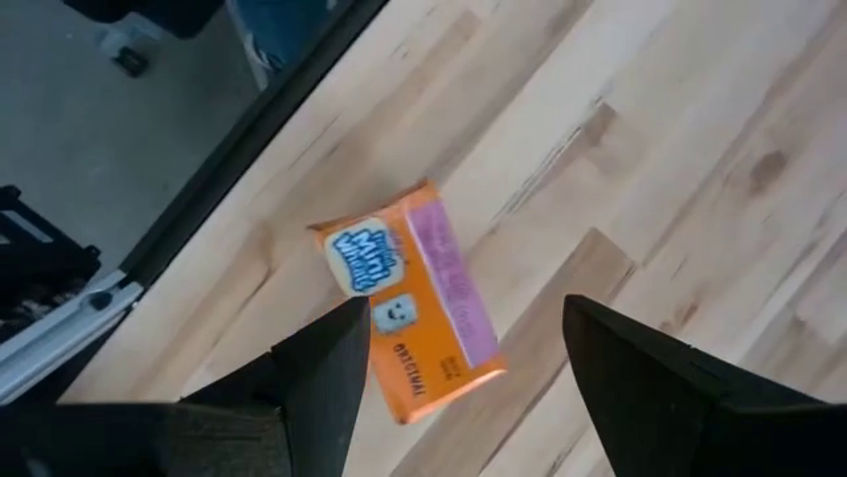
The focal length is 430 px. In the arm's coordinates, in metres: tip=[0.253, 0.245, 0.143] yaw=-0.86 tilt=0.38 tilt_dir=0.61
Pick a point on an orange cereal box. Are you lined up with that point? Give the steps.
Orange cereal box: at (408, 301)
Where the gripper would land: (460, 298)
Offset right in the picture: about -0.016 m
Offset up in the picture: about -0.001 m
Picture right, in the arm's axes = (cos(yaw), sin(yaw)) = (cos(-0.86), sin(-0.86)) = (0.652, -0.758)
Picture up, in the arm's axes = (-sin(yaw), cos(yaw)) = (0.758, 0.652)
Move = offset right * picture right + offset up * picture up = -0.016 * (0.652, -0.758) + (-0.001) * (0.758, 0.652) = (-0.011, 0.011) m
Target = tip + move = (0.253, 0.245) + (-0.011, 0.011) = (0.242, 0.256) m
Distance to move = sqrt((-0.011)^2 + 0.011^2) = 0.016 m
Lined up (within 0.02 m)? 0.016 < 0.02, so yes
